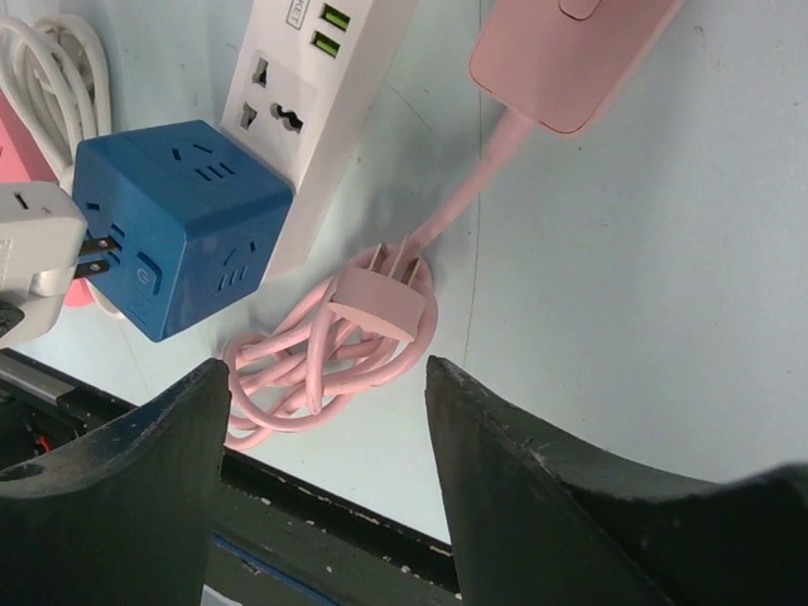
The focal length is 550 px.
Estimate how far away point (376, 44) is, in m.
0.197
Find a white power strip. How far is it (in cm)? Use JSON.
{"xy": [318, 44], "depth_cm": 19.8}
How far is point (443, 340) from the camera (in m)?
0.243
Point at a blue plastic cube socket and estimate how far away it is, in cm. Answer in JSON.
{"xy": [173, 192], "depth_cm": 18.7}
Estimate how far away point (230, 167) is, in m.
0.212
